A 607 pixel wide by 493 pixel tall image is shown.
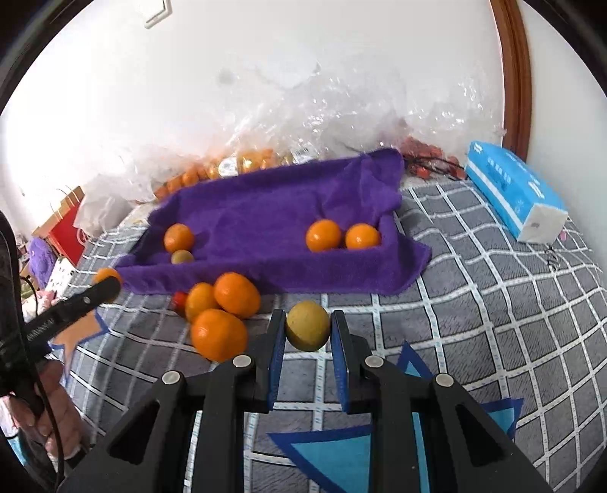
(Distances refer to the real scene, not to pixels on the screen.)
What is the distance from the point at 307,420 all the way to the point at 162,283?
0.199 m

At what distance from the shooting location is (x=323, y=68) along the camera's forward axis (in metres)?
0.354

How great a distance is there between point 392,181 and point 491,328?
0.236 m

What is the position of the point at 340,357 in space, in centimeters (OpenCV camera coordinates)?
(1.2, 3.8, 8.4)

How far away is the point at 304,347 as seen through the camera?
10.4cm

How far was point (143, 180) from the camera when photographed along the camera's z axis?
0.370 m

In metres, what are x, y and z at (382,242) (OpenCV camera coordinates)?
(0.062, -0.014, 0.188)

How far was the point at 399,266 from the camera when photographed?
18.0 cm

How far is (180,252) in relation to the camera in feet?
0.787

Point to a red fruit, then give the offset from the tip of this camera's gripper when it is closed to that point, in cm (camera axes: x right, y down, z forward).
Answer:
[179,300], offset (-12.4, 0.3, 6.8)

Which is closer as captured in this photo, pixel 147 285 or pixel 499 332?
pixel 499 332

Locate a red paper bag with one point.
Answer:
[64,228]

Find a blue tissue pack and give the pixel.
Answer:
(516,193)

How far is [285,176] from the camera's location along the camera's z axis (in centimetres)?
34.1

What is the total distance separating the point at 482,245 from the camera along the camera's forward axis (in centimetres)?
18.9

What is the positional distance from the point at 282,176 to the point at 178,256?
0.641 feet

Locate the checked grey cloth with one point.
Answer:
(493, 303)

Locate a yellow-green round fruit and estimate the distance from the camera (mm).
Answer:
(308, 330), 102 mm

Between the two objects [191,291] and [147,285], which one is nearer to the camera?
[191,291]

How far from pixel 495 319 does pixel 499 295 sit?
0.024m

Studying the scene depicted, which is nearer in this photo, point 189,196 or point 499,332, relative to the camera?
point 499,332

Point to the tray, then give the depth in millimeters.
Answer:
(265, 212), 306 millimeters

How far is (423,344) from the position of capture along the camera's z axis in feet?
0.473
